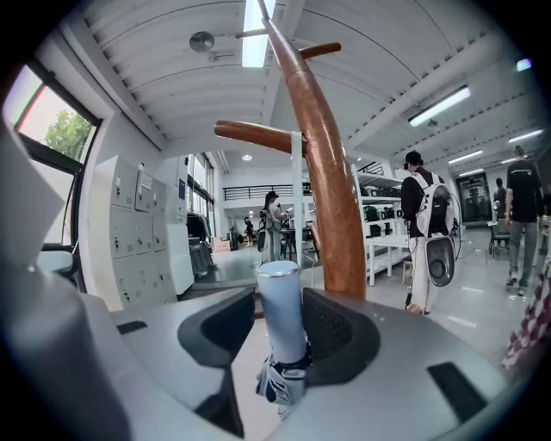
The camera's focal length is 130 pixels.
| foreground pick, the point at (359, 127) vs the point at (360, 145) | point at (359, 127) |
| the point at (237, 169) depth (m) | 5.1 |
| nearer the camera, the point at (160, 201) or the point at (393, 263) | point at (160, 201) |
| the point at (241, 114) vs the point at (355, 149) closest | point at (241, 114) |
